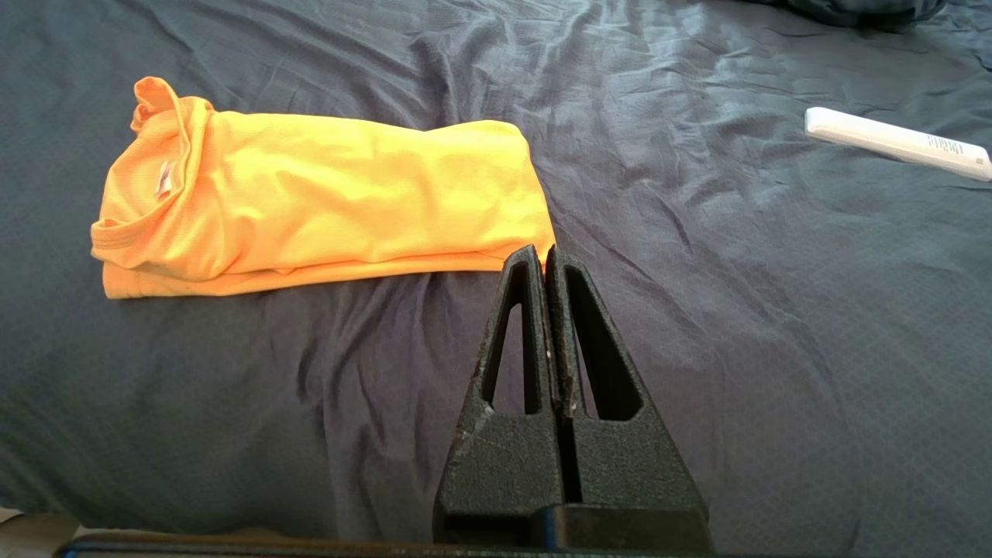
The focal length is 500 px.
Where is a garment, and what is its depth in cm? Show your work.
Pixel: (325, 204)
Edges: (103, 188), (538, 178)
Apparent span = √((538 − 103)² + (188 − 178)²) = 435 px
Physical span ≈ 28.6 cm
Distance = focal length × physical span / apparent span = 500 × 28.6 / 435 = 32.9 cm
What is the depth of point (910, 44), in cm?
74.0
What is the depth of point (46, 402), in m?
0.32
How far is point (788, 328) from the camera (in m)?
0.34
